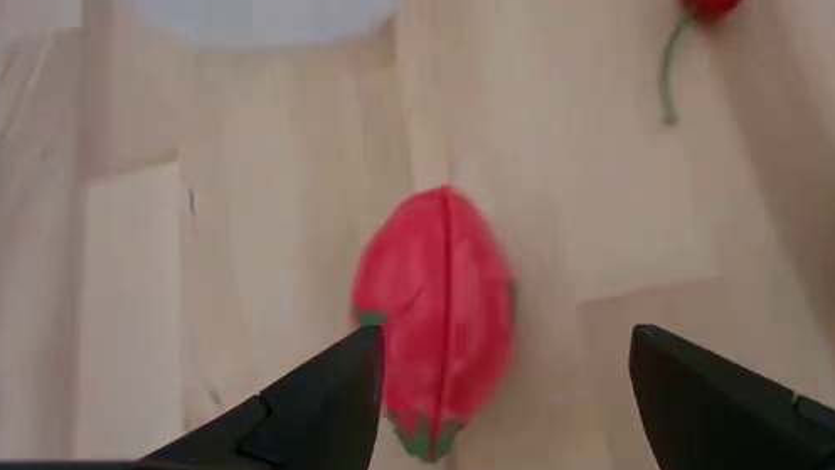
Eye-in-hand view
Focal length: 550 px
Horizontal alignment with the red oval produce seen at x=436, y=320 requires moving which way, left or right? The red oval produce seen at x=436, y=320? left.
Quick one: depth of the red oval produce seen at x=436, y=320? Approximately 14 cm.
